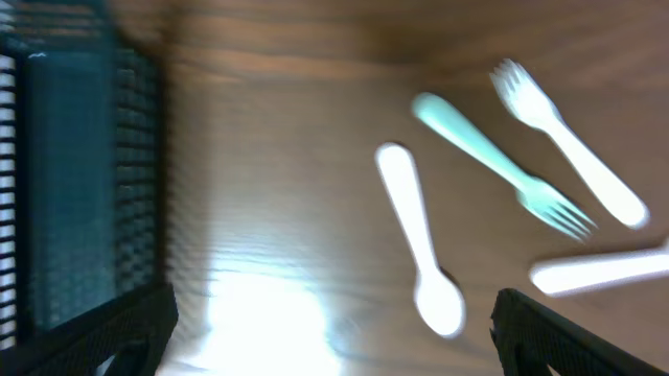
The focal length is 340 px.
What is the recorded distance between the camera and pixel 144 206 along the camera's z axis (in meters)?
0.267

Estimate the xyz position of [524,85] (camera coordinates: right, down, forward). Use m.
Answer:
(0.150, -0.079, 0.262)

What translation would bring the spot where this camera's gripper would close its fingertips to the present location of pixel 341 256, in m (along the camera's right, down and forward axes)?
(0.008, 0.021, 0.178)

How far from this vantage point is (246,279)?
27.5cm

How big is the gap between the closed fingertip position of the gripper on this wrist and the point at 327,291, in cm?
18.8

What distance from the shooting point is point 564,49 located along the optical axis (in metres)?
0.260

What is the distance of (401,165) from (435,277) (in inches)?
3.72

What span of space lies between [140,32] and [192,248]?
174mm

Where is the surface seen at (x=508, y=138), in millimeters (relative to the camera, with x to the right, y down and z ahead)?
(139, -38, 265)

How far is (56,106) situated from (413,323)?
0.331 metres

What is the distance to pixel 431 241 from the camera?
0.891 feet

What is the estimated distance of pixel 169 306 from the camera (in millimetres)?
97

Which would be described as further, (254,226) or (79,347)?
(254,226)

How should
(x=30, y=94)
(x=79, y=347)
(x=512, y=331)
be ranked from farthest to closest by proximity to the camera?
1. (x=30, y=94)
2. (x=512, y=331)
3. (x=79, y=347)

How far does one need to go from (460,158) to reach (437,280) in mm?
100

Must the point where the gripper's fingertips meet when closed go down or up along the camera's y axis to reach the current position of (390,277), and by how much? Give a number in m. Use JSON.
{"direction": "down", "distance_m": 0.039}

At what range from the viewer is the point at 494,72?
26.2 centimetres

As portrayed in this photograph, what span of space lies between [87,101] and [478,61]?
12.03 inches

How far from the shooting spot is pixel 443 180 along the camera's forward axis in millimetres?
268

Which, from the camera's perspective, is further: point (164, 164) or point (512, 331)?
point (164, 164)

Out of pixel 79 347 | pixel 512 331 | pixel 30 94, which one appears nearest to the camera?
pixel 79 347

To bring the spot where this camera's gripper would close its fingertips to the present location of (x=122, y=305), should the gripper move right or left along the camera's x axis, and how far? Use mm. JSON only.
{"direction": "left", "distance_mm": 49}

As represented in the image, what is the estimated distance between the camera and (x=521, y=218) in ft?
0.884

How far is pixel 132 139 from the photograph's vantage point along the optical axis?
260mm

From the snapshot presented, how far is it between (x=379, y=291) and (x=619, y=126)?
0.229m

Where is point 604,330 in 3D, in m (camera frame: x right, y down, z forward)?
(0.224, 0.118, 0.275)
